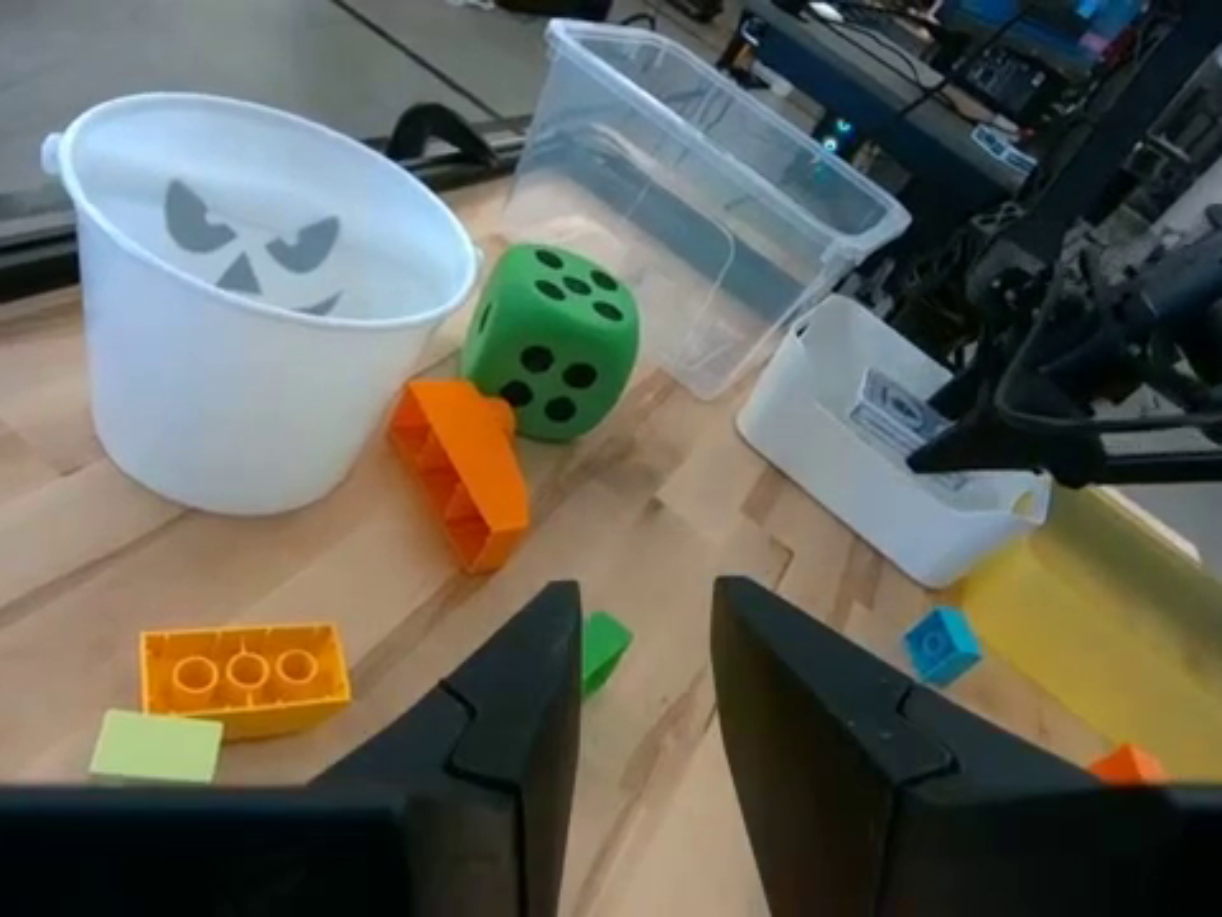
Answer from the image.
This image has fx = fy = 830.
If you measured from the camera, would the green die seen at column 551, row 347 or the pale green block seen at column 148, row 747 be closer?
That would be the pale green block.
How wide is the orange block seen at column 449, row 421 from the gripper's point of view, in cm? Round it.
I'd say 5 cm.
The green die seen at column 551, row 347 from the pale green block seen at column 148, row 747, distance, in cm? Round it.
That's roughly 26 cm.
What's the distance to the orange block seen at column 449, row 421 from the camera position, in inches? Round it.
Roughly 15 in.
